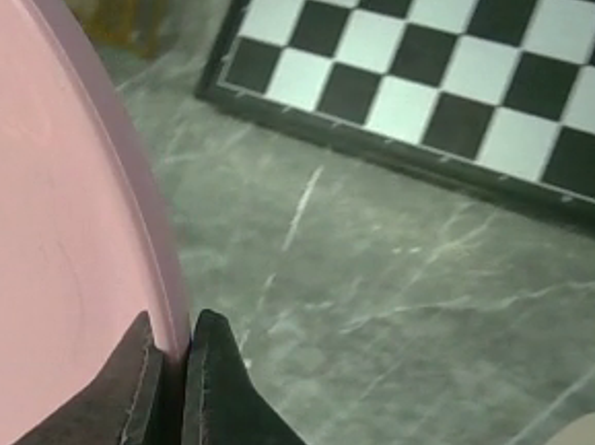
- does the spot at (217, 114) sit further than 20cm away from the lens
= Yes.
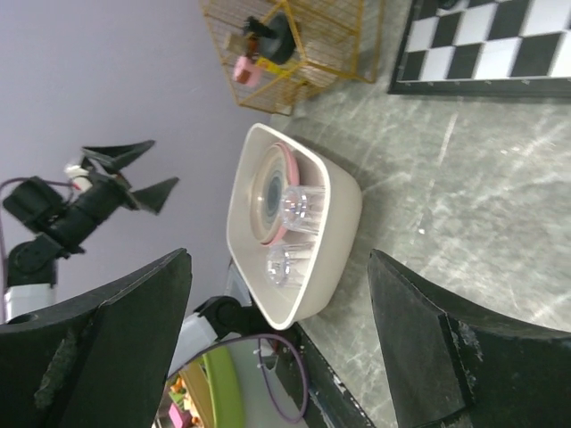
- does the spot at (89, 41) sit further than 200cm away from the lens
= No.
